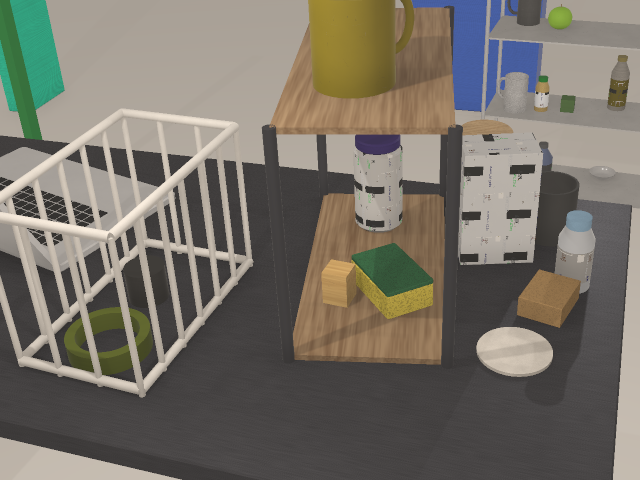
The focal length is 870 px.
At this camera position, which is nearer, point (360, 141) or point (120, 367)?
point (120, 367)

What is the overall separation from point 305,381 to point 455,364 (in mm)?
170

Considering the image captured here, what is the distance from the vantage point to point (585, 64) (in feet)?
12.749

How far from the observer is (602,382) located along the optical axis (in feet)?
3.088

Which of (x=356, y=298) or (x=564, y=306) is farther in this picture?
(x=356, y=298)

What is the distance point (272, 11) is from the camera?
4.807 m

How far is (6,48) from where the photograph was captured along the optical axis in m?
2.650

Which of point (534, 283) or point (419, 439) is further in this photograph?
point (534, 283)

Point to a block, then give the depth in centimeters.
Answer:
(339, 283), 105.4 centimeters

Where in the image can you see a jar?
[378, 182]

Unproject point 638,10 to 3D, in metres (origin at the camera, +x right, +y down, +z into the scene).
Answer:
(1.652, -1.190, 4.507)

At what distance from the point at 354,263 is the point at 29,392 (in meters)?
0.413

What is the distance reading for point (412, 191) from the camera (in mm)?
1331

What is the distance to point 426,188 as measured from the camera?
133.7cm

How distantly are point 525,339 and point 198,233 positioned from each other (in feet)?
1.636

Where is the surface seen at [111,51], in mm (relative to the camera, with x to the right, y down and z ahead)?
(-1045, -945, 4358)

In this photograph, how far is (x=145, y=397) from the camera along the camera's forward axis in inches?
37.66

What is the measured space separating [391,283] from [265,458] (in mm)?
276

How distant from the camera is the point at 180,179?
95.3 cm
